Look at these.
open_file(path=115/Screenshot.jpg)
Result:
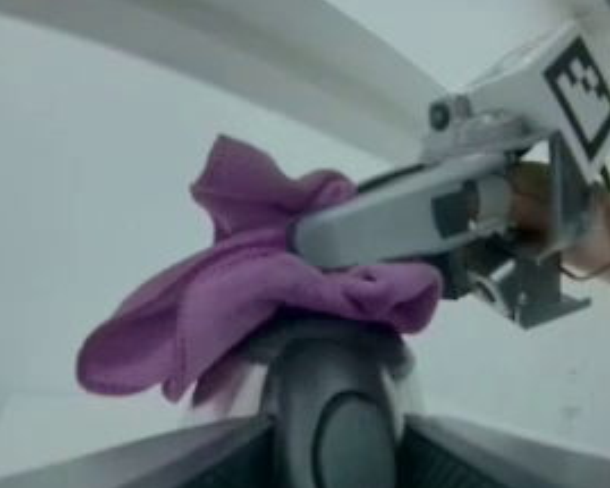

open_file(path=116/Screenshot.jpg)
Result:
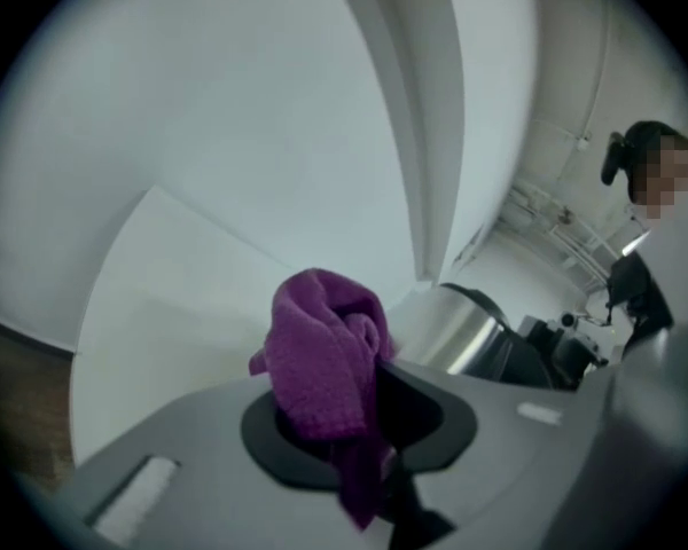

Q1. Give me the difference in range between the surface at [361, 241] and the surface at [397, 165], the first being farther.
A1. 6 inches.

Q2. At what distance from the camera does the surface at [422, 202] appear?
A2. 27 inches.

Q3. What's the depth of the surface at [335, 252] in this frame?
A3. 23 inches.

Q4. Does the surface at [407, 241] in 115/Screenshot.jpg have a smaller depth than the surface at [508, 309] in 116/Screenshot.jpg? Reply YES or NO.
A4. YES.

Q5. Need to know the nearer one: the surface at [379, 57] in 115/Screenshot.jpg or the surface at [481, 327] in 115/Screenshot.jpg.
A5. The surface at [379, 57] in 115/Screenshot.jpg.

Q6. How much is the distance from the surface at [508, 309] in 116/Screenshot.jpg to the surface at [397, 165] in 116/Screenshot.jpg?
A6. 92 inches.

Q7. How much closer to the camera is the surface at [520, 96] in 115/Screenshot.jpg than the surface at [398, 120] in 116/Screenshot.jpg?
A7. 10 inches.

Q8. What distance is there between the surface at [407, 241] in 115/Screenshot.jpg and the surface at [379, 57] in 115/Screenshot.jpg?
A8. 23 inches.

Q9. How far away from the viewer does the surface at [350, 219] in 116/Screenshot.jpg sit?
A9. 21 inches.

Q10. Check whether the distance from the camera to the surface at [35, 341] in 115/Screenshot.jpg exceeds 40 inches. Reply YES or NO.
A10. NO.

